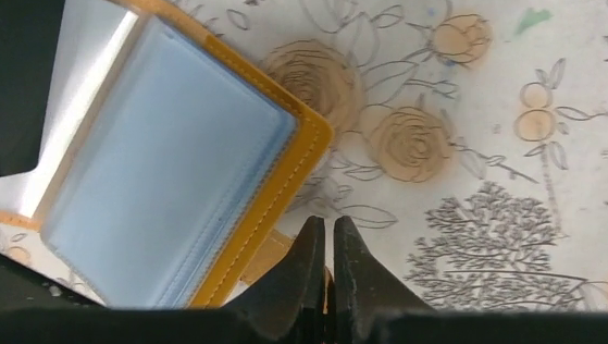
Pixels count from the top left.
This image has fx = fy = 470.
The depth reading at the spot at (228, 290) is 158 mm.
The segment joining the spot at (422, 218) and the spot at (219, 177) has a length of 74 mm.
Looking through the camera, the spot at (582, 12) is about 147 mm away.
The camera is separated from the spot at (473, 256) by 168 mm.
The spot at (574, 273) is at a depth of 163 mm.
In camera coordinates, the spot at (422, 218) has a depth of 169 mm.
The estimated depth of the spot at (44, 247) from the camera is 199 mm.
